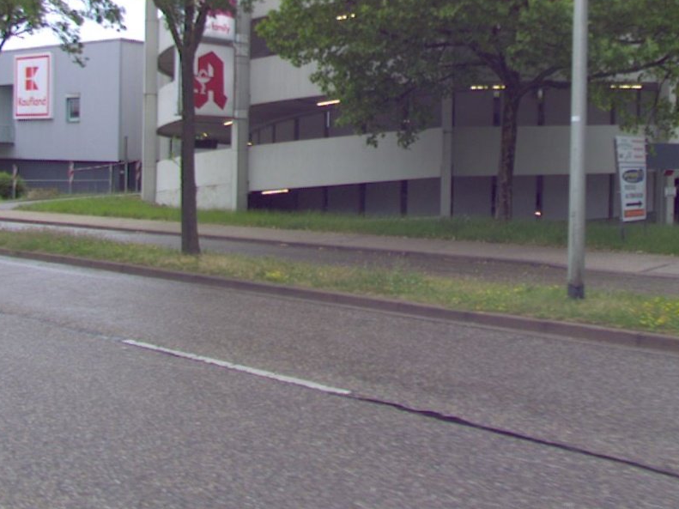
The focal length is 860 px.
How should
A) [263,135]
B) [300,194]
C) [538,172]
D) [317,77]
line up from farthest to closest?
[263,135] → [300,194] → [538,172] → [317,77]

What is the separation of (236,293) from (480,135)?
52.1ft

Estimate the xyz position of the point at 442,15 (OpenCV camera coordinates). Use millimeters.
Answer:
(2031, -4545, 16356)

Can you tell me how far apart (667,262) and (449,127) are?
37.1 feet

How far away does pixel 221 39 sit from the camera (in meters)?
27.9

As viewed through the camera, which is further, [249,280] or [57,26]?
[57,26]

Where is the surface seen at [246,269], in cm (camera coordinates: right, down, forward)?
(-140, 21, 1332)

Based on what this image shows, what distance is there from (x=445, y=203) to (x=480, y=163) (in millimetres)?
4803

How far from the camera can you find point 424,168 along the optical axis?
2658cm

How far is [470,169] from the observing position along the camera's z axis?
26.4 m

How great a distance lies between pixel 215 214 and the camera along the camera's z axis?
90.8ft

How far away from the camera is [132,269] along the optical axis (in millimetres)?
14166

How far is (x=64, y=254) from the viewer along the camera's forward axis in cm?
1624

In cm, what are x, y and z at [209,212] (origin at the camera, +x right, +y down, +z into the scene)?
(-454, -148, 3063)

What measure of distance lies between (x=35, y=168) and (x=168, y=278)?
150 ft

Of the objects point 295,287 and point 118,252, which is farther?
point 118,252

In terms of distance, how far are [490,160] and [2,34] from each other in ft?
46.5

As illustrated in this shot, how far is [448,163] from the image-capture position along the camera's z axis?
85.1 feet

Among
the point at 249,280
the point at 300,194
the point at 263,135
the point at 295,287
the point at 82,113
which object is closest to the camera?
the point at 295,287

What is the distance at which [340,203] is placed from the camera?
107 feet

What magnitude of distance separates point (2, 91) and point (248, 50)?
116 ft

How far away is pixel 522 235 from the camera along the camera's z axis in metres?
19.1

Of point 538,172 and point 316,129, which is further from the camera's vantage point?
point 316,129
